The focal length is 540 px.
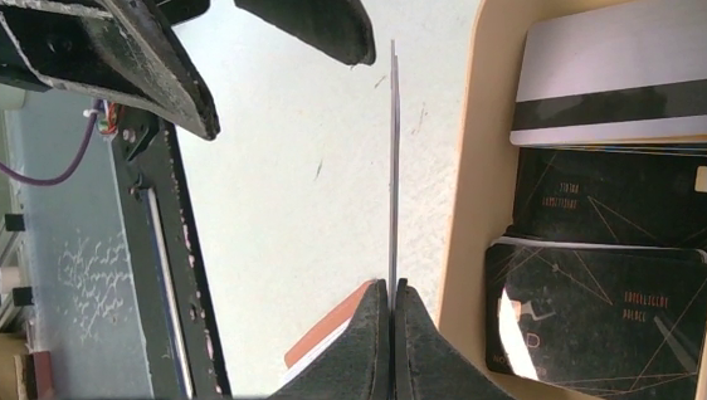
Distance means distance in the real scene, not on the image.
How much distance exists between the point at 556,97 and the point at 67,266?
2.271ft

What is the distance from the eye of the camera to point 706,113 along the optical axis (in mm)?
167

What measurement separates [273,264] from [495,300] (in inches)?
7.79

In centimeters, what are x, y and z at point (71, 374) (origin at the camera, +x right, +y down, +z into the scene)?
(-35.9, 22.3, 70.6)

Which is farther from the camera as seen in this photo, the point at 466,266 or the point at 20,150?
the point at 20,150

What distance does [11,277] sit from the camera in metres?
0.909

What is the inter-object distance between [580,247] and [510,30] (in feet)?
0.299

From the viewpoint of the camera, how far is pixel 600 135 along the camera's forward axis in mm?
192

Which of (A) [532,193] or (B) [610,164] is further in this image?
(A) [532,193]

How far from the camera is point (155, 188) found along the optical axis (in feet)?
1.732

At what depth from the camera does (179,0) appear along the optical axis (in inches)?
7.41

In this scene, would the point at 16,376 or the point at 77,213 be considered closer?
the point at 77,213

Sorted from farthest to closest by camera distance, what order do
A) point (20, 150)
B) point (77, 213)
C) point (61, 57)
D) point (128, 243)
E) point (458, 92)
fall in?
point (20, 150) → point (77, 213) → point (128, 243) → point (458, 92) → point (61, 57)

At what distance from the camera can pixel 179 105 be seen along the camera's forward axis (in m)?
0.132

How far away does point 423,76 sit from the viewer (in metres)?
0.287

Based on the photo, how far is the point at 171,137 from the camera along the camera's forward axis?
50.9 centimetres

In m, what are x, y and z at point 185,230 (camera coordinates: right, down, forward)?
(-0.145, 0.027, 0.484)

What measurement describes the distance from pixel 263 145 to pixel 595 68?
0.251m

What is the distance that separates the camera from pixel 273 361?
1.250 ft

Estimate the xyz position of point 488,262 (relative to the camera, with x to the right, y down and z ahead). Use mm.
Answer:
(58, 27, 226)

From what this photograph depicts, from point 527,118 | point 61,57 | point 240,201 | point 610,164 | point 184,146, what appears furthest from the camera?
point 184,146

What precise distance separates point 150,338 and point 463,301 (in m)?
0.396

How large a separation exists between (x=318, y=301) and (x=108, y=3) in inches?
9.64
